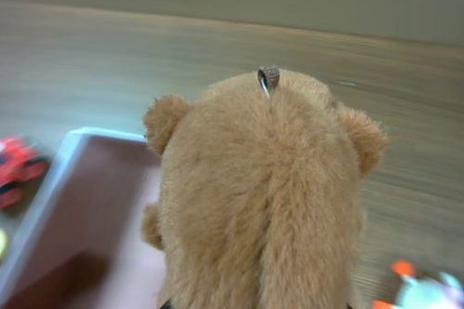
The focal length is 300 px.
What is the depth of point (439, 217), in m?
0.35
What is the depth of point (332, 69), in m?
0.45
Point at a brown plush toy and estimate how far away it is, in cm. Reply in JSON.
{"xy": [268, 172], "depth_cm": 6.9}
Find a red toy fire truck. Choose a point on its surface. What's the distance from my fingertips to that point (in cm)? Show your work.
Where the fingertips would meet: pixel (264, 251), depth ≈ 9.5 cm
Red toy fire truck: pixel (7, 163), depth ≈ 37.7 cm
Forward = object depth − fingertip depth = 37.7 − 9.5 = 28.2 cm
Right of the fingertips ≈ -32.3 cm
Down from the fingertips ≈ -0.6 cm
Total distance = √(forward² + right² + down²) = √(28.2² + (-32.3)² + (-0.6)²) = 42.9 cm
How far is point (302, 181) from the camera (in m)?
0.07
